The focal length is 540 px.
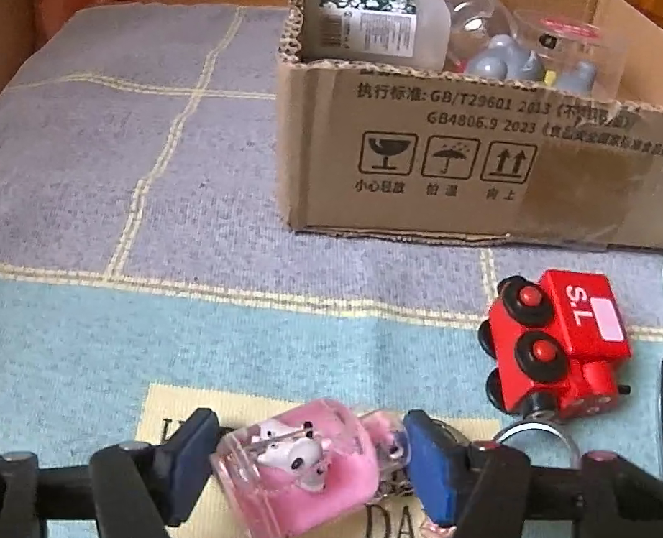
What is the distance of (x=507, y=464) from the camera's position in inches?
3.56

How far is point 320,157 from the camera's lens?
195 mm

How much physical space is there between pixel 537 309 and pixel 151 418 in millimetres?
133

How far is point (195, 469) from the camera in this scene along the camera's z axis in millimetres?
114

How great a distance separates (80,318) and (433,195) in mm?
144

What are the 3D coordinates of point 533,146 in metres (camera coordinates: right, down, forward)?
(0.077, -0.047, 0.192)

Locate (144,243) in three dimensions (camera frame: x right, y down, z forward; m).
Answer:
(-0.077, -0.011, 0.213)

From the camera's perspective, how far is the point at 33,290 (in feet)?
0.624

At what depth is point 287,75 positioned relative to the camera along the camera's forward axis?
17.0cm

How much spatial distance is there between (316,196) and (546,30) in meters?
0.207

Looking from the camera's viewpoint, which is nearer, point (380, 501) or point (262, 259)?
point (380, 501)

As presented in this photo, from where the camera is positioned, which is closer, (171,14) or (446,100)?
(446,100)

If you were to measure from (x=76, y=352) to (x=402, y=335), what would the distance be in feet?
0.390

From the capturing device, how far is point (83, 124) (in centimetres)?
26.4

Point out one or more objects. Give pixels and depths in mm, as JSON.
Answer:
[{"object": "toy dog keychain", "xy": [297, 473], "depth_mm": 123}, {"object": "checked cloth", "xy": [67, 215], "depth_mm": 219}, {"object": "red toy train", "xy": [559, 348], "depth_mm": 163}, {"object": "cardboard box", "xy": [462, 157], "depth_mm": 196}]

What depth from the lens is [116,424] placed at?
159mm

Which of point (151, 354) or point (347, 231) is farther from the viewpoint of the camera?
point (347, 231)

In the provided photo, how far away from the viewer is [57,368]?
170 mm
